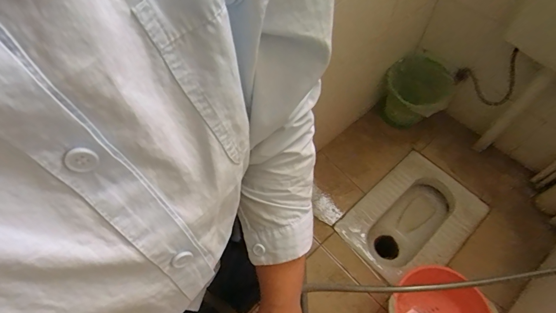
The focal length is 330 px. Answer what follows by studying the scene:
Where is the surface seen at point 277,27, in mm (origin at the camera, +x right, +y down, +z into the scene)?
(0, -79, 205)

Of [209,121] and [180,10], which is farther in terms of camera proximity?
[209,121]

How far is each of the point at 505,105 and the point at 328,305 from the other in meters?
0.96

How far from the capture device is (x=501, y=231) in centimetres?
125.1

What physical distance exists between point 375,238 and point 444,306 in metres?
0.35

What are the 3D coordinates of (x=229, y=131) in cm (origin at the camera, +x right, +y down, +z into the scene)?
(-2.8, -1.4, 19.0)

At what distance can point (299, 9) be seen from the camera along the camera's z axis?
0.20 m

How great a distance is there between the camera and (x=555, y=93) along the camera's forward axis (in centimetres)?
105.6

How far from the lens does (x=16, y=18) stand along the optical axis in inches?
4.44

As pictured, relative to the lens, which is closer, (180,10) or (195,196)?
(180,10)

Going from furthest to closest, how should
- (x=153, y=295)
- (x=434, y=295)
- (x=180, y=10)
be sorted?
(x=434, y=295), (x=153, y=295), (x=180, y=10)

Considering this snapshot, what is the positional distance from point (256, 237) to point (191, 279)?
117 millimetres

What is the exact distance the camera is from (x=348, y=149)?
4.559 feet

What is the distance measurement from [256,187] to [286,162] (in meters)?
0.04

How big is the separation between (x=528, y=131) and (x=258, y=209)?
130.7 cm

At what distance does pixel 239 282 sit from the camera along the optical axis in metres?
0.98

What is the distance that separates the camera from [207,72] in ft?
0.54

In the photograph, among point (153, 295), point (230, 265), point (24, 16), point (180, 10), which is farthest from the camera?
point (230, 265)

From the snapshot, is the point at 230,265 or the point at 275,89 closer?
the point at 275,89

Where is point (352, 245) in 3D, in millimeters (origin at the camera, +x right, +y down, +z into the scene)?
(274, 327, 1210)

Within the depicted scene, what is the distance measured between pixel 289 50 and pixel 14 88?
149 mm

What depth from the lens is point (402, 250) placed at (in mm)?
1318

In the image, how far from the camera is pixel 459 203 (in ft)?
4.22
